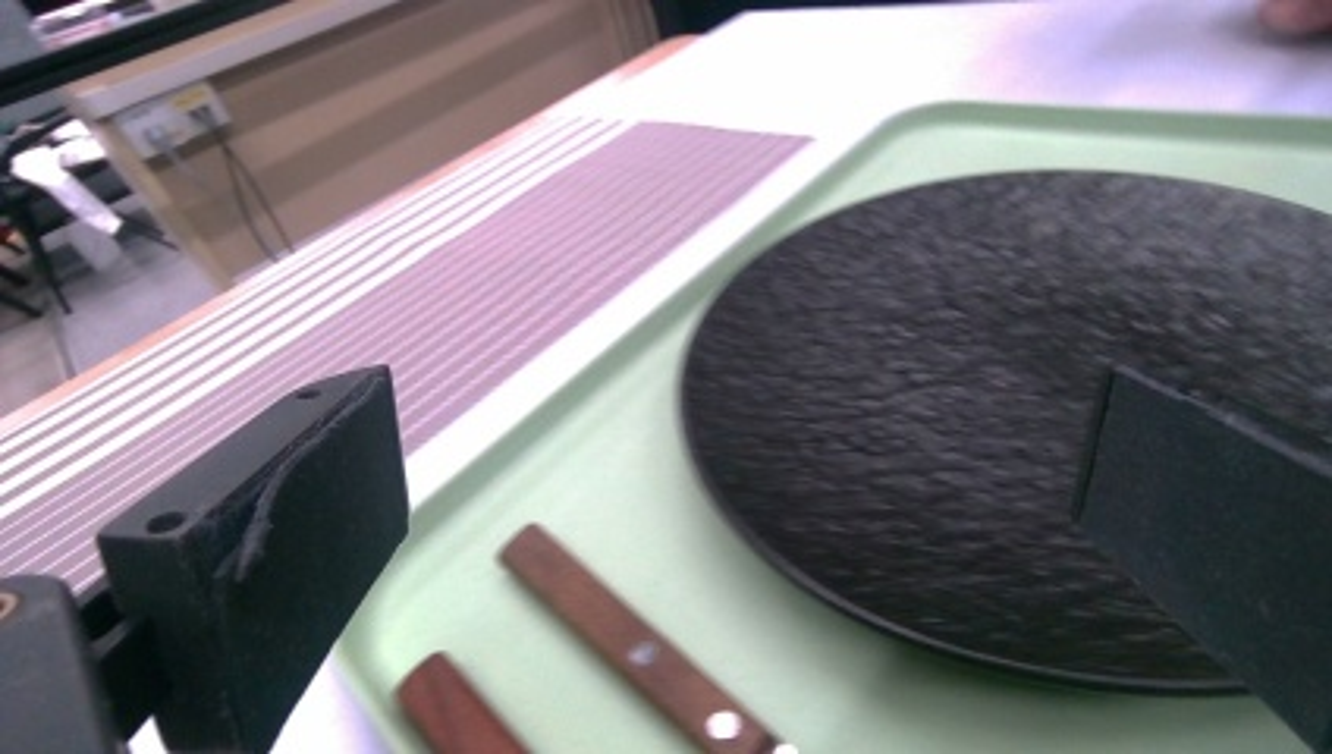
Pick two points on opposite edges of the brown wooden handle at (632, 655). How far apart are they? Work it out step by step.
Actual size ≈ 1.3 cm
Endpoints: (619, 671), (654, 631)
Apparent size = √((654 − 619)² + (671 − 631)²) = 53 px
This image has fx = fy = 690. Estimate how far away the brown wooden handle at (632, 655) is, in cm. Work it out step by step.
Depth = focal length × actual size / apparent size = 690 × 1.3 / 53 = 16.9 cm
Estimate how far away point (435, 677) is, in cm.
17.5
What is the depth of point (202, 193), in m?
1.35
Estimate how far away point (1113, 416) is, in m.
0.08
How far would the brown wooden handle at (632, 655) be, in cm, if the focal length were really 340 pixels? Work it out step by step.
Depth = focal length × actual size / apparent size = 340 × 1.3 / 53 = 8.3 cm
